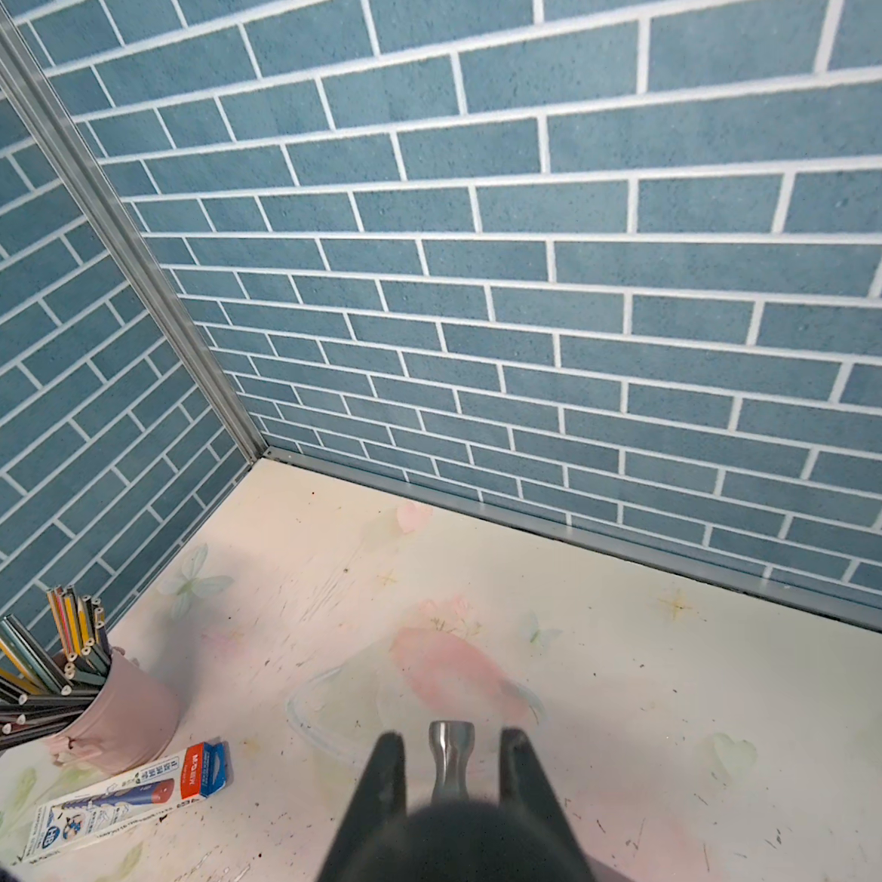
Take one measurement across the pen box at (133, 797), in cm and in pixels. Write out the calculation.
Real size ≈ 20.6 cm
Endpoints: (27, 839), (226, 762)
Size in pixels = √((226 − 27)² + (839 − 762)²) = 213 px
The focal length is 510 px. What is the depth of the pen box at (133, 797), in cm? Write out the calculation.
Distance = focal length × real size ÷ size in pixels = 510 × 20.6 ÷ 213 = 49.3 cm
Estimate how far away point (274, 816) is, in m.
0.485
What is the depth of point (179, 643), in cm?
63.7
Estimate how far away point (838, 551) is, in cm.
48.5
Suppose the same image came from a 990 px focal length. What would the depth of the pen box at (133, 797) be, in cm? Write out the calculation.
Distance = focal length × real size ÷ size in pixels = 990 × 20.6 ÷ 213 = 95.7 cm
